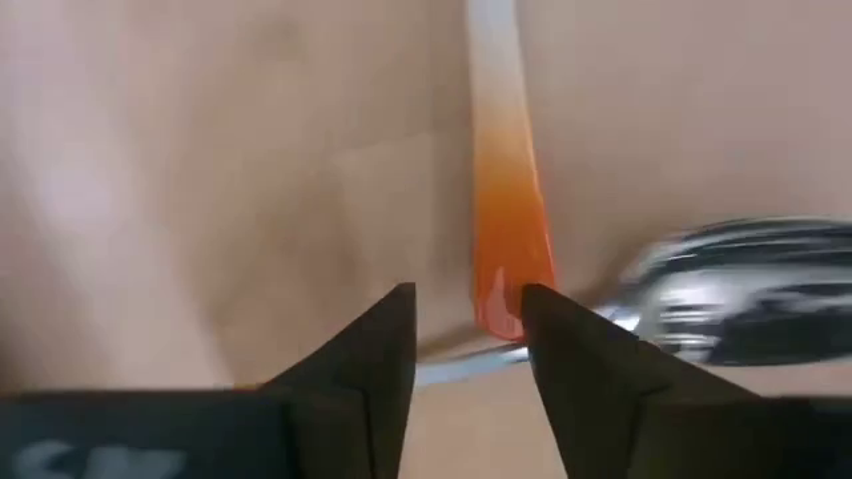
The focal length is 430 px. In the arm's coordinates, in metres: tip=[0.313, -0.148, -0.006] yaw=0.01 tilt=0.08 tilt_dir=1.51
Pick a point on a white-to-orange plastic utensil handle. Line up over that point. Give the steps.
White-to-orange plastic utensil handle: pixel (513, 264)
Spot straight below the gripper: (465, 309)
Offset right in the image ≈ 0.011 m
Offset up in the image ≈ 0.013 m
Image right, in the arm's axes = (cos(yaw), sin(yaw)) = (cos(0.01), sin(0.01)) = (1.000, 0.010)
Image up, in the arm's axes = (-sin(yaw), cos(yaw)) = (-0.010, 1.000)
Move = offset right × image right + offset up × image up = 0.011 × (1.000, 0.010) + 0.013 × (-0.010, 1.000) = (0.011, 0.013) m
Target = tip + move = (0.313, -0.148) + (0.011, 0.013) = (0.324, -0.135) m
Length of the move = √(0.011² + 0.013²) = 0.017 m
Lined up before moving (within 0.02 m)? 0.017 < 0.02, so yes
